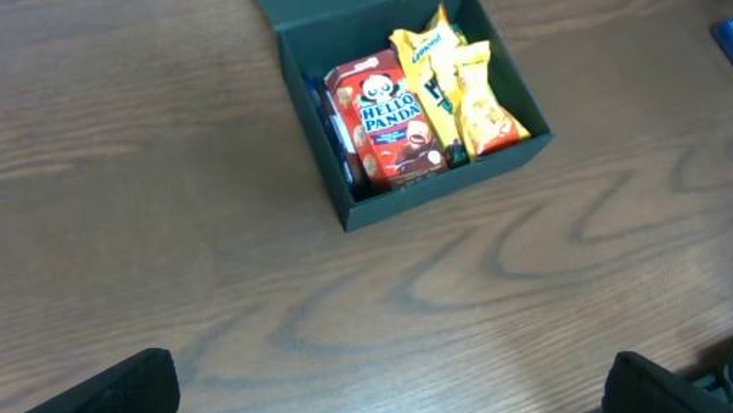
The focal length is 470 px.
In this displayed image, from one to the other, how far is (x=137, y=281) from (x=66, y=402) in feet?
1.281

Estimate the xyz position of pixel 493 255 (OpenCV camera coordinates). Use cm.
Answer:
(12.6, 4.8, 45.6)

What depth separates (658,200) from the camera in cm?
48.7

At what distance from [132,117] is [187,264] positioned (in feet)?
0.527

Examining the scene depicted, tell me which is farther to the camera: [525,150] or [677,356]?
[677,356]

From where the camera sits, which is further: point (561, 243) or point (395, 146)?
point (561, 243)

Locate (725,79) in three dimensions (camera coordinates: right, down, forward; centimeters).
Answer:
(43.4, -15.3, 54.2)

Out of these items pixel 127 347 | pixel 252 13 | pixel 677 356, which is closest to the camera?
pixel 127 347

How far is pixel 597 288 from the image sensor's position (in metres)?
0.453

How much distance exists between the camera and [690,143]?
0.511 m

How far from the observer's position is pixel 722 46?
554 millimetres

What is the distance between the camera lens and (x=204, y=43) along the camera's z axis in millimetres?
501

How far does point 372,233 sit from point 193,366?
0.197m

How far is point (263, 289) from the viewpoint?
16.93 inches

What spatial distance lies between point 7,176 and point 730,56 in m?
0.801

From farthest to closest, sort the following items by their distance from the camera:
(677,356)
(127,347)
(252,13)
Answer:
(252,13) → (677,356) → (127,347)

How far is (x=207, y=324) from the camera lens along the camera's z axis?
1.371 ft

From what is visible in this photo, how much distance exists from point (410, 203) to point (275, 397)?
208 millimetres

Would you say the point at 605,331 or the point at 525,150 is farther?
the point at 605,331

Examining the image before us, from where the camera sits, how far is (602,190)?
48.5 centimetres

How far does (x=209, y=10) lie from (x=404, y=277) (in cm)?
35.5

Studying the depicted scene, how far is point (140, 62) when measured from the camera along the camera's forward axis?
48.9 cm

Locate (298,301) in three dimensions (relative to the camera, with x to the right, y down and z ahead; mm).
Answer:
(-62, 87, 429)
